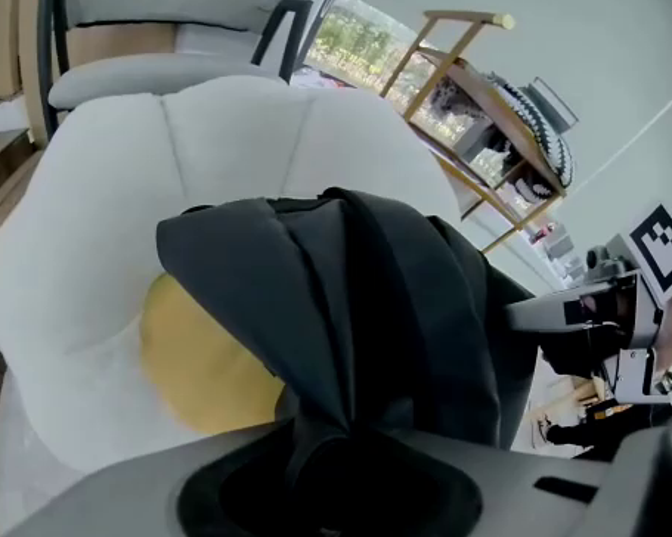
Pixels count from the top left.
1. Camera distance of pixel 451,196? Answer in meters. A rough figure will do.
0.54 meters
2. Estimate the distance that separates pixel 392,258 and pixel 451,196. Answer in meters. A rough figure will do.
0.54 meters
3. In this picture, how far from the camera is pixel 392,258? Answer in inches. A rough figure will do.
4 inches
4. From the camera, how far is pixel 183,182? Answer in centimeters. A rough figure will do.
31 centimeters
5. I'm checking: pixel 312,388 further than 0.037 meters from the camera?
Yes
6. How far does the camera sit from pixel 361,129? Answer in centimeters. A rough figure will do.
43 centimeters
